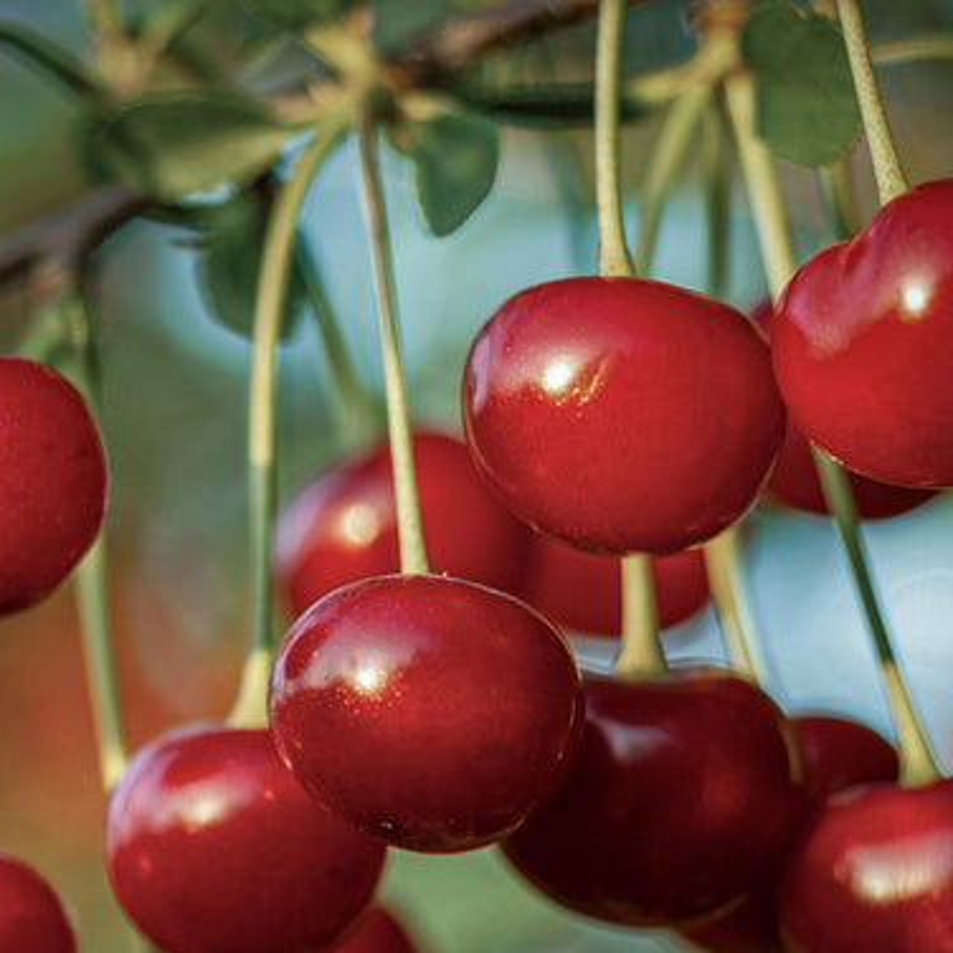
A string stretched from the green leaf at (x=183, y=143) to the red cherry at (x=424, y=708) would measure 2.8 inches.
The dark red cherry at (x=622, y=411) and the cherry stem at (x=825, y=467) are 1.3 inches apart.
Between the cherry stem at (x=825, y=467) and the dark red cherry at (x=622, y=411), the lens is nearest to the dark red cherry.
